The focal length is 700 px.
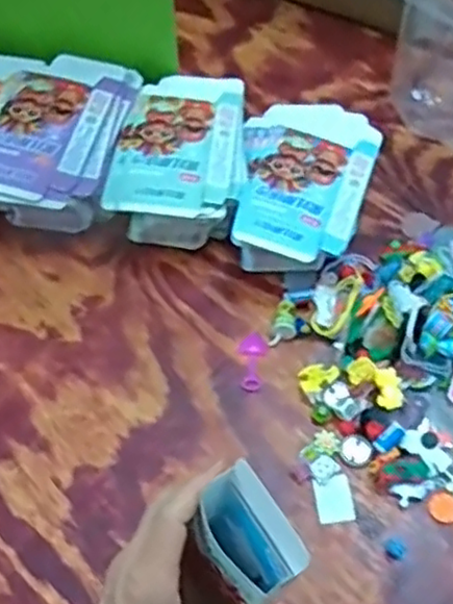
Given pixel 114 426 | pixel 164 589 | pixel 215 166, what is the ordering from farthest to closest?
pixel 215 166 > pixel 114 426 > pixel 164 589

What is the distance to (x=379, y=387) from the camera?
0.51m

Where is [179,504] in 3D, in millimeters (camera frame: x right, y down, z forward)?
(-26, 112, 385)

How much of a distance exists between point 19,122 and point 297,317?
0.896 feet

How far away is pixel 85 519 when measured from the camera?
47.2 centimetres

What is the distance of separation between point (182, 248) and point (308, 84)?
0.23 m

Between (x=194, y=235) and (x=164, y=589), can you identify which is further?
(x=194, y=235)

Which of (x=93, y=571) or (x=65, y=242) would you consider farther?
(x=65, y=242)

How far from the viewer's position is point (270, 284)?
579mm

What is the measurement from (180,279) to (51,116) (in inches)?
6.66

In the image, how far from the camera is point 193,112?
0.59 metres

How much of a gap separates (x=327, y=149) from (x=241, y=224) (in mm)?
104

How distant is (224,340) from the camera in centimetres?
54.5

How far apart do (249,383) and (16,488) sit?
182 millimetres

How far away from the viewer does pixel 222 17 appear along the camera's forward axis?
78.2 centimetres

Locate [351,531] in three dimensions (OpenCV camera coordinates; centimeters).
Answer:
(8.4, 15.5, 47.0)

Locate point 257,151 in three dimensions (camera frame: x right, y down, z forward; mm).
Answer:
(25, -122, 578)

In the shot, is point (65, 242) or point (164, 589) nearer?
point (164, 589)

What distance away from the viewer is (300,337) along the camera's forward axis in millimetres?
542

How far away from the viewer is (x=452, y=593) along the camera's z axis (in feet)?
1.47

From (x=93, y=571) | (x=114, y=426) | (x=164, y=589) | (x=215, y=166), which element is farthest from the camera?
(x=215, y=166)

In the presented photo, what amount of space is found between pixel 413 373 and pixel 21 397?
0.29m

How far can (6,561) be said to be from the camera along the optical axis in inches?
18.05
